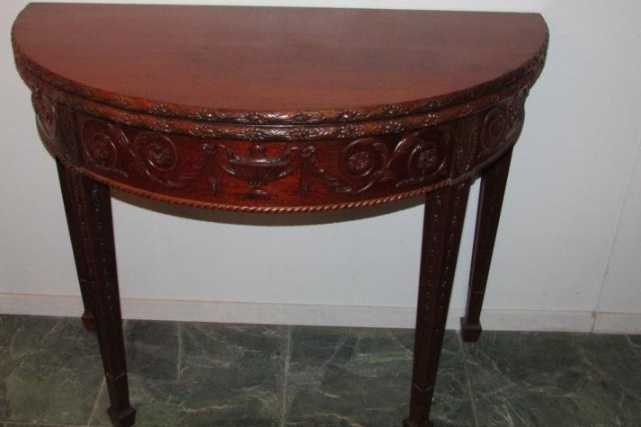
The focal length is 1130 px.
Question: I want to know how far the carved frieze panel is from the camera.
A: 1.9 m B: 3.1 m C: 1.1 m
Answer: A

Question: Would you say the semicircular table top lies more than 3 m from where the camera is?
A: Yes B: No
Answer: B

Question: Give me the depth of the carved rosette medallion seen at x=45, y=114.
A: 1.2 m B: 2.1 m
Answer: B

Question: What's the camera's distance to the front tapered leg seen at x=434, y=298?
A: 2.2 m B: 1.1 m C: 0.5 m
Answer: A

Question: What's the distance to the scrolling foliage carving seen at x=261, y=164 from the camera position?
A: 3.6 m B: 1.9 m
Answer: B

